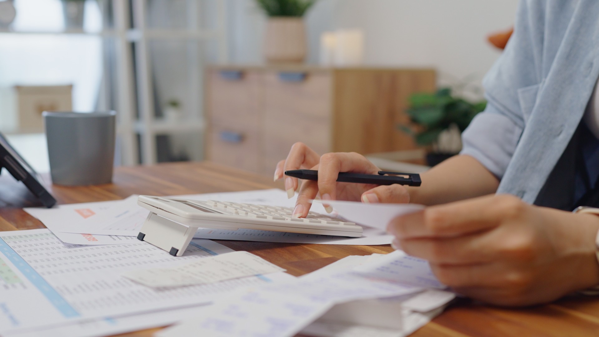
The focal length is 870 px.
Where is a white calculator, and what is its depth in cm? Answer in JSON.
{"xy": [231, 217], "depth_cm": 75.6}
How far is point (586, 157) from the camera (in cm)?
97.4
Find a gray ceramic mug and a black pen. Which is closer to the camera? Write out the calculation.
Gray ceramic mug: pixel (80, 147), depth ~ 107.9 cm
Black pen: pixel (363, 177), depth ~ 82.1 cm
Comparison: 82.1 < 107.9
Answer: black pen
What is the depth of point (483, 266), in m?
0.63
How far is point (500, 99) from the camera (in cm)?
100.9
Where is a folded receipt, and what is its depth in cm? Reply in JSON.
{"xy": [205, 270], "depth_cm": 68.9}
